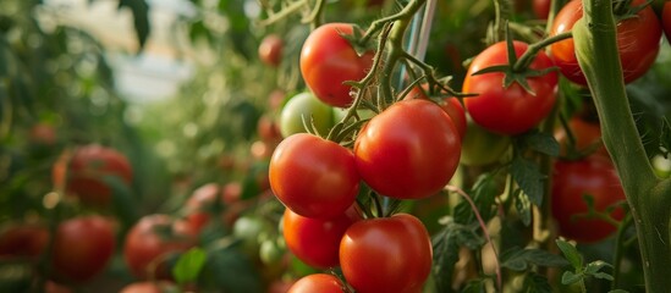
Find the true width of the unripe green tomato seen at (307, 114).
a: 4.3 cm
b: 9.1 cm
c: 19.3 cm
a
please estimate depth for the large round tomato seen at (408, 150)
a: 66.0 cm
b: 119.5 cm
a
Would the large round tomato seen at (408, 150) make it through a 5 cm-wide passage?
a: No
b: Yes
a
